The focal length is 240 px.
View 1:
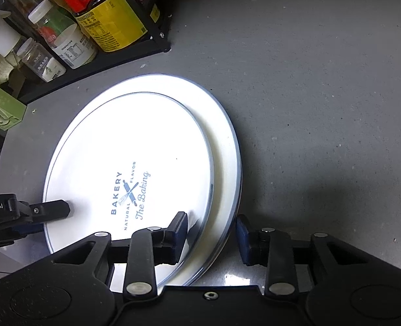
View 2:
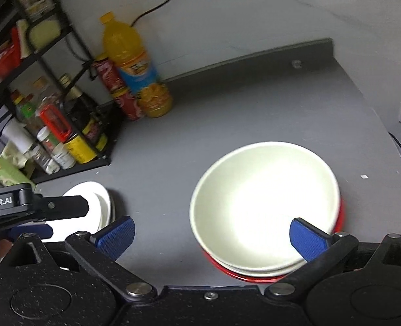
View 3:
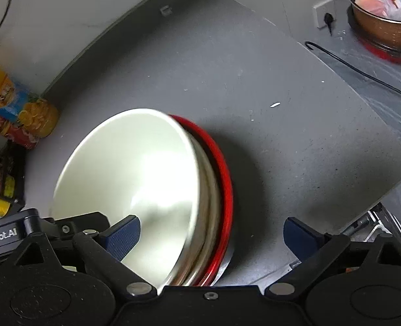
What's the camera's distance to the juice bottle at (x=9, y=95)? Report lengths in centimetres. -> About 33.8 cm
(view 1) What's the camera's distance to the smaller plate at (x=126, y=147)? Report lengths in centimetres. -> About 19.0 cm
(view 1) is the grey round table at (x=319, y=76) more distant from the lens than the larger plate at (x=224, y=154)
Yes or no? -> Yes
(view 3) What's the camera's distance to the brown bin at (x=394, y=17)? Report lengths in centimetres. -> About 30.1 cm
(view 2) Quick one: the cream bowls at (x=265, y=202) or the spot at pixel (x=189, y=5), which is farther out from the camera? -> The spot at pixel (x=189, y=5)
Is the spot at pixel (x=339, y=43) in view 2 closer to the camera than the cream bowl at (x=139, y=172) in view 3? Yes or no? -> No
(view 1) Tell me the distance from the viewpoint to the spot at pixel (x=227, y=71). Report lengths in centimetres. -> About 23.4 cm
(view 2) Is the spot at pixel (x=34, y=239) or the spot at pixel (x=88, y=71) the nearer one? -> The spot at pixel (x=34, y=239)
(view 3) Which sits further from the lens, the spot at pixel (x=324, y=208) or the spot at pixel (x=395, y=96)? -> The spot at pixel (x=395, y=96)
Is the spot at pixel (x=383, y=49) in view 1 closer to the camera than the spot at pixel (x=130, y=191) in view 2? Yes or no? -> Yes
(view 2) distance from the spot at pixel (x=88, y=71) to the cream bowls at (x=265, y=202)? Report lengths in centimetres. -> About 51.5 cm
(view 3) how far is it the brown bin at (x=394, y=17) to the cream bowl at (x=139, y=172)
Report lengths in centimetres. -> About 54.6 cm
